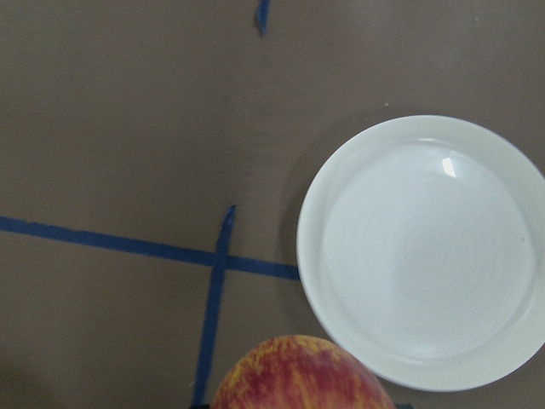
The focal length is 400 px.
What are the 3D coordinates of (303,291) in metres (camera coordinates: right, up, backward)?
(0.022, -0.061, -0.285)

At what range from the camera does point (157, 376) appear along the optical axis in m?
0.28

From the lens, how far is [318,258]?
0.908 feet

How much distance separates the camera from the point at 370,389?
13.7 cm

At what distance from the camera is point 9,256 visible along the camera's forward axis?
290 mm

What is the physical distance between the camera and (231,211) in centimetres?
28.9

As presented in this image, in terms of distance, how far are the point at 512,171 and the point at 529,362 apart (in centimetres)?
13.5

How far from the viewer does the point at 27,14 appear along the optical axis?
308 mm

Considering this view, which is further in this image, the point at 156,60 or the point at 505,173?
the point at 156,60

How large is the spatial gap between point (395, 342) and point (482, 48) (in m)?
0.23

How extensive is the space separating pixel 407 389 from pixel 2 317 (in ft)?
0.97

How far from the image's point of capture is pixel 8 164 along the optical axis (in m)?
0.30

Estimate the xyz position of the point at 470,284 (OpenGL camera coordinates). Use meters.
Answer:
(0.138, -0.054, -0.277)

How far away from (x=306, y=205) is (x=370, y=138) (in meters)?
0.07

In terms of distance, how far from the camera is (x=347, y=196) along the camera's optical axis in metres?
0.28

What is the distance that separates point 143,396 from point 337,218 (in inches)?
7.29

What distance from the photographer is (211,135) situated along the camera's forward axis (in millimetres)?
295

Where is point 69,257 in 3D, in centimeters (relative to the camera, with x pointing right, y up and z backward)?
(-14.8, -3.7, -28.8)

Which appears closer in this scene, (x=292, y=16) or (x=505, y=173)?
(x=505, y=173)

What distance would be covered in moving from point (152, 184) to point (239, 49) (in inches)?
4.76
